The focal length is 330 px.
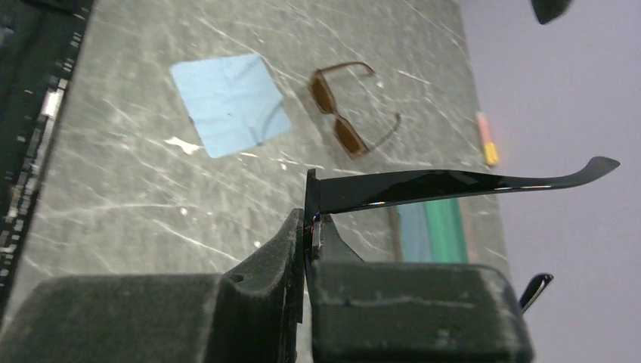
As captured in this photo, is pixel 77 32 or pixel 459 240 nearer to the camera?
pixel 77 32

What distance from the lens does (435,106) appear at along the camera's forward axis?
652mm

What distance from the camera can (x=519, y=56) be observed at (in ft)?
2.17

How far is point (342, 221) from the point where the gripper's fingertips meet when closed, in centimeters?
32.9

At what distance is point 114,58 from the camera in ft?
1.30

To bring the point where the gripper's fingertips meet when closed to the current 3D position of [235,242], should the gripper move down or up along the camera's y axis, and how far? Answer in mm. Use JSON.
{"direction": "down", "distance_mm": 57}

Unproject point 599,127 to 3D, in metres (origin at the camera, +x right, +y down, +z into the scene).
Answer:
(0.435, -0.083, 0.516)

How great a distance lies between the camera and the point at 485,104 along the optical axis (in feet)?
2.35

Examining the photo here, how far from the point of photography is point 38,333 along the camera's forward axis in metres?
0.03

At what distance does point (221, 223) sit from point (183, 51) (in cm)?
24.0

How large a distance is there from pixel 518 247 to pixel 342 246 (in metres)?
0.62

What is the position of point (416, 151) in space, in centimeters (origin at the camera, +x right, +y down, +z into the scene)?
(16.1, -5.1, 58.8)

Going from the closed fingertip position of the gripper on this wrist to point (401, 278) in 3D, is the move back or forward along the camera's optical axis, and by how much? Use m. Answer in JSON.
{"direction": "back", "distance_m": 0.116}

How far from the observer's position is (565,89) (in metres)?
0.57

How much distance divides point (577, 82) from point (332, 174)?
0.45 m

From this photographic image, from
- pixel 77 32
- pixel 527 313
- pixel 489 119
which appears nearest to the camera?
pixel 77 32

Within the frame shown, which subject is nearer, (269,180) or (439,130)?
(269,180)

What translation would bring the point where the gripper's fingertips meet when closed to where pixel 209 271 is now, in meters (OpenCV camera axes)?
(-0.128, 0.086, 0.225)

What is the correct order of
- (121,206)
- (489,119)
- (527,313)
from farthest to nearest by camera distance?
(489,119), (527,313), (121,206)

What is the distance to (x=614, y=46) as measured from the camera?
1.685 feet

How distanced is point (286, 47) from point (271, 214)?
27.4 cm

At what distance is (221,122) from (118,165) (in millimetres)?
132

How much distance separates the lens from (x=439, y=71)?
69.4 cm

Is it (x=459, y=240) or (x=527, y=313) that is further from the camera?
(x=527, y=313)

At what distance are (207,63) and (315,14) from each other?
232mm

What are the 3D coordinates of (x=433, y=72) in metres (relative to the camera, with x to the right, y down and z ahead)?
(0.224, -0.225, 0.684)

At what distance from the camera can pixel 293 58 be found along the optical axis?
0.52 m
